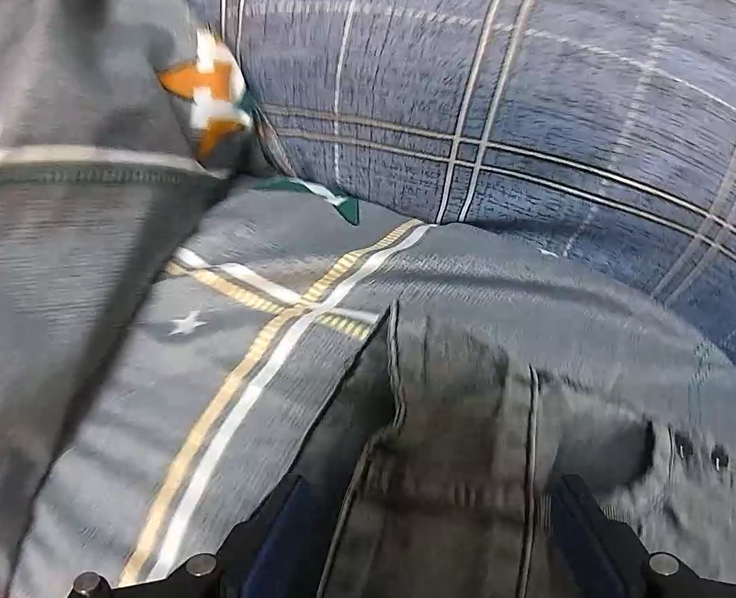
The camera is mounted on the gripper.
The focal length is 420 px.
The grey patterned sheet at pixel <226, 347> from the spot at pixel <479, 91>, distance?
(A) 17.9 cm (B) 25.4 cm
(A)

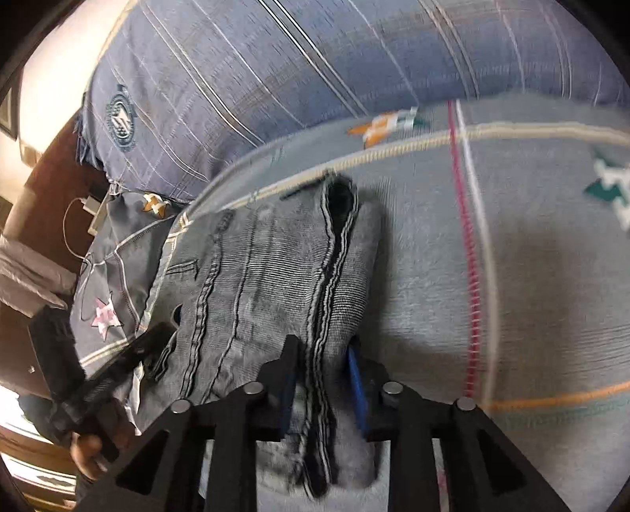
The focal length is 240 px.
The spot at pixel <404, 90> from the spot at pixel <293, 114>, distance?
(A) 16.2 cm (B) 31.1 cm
(A)

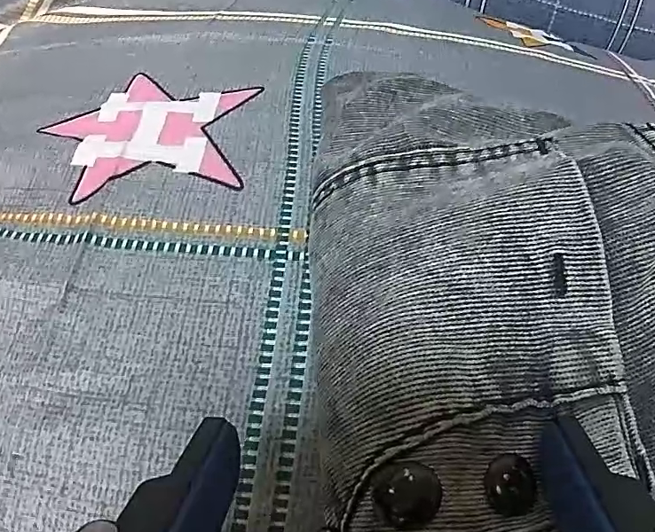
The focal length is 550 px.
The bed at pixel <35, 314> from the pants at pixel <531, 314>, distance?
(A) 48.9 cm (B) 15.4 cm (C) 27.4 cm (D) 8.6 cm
(B)

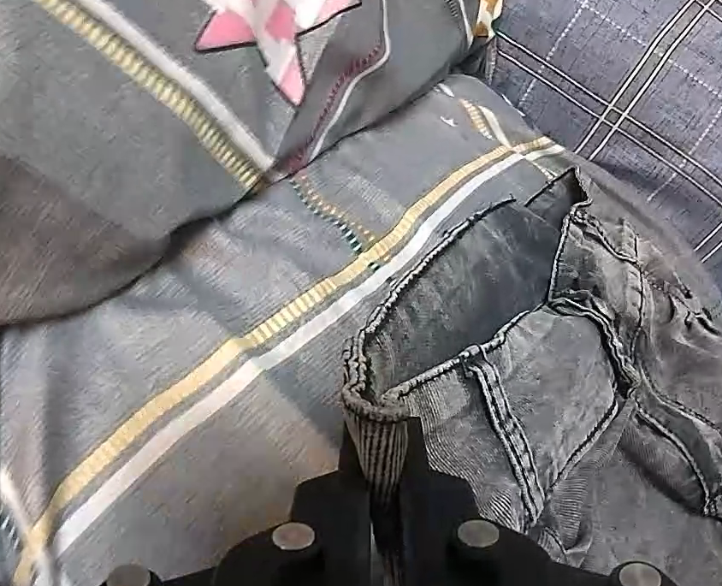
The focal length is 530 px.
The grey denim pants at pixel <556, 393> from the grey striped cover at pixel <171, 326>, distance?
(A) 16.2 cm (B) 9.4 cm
(A)

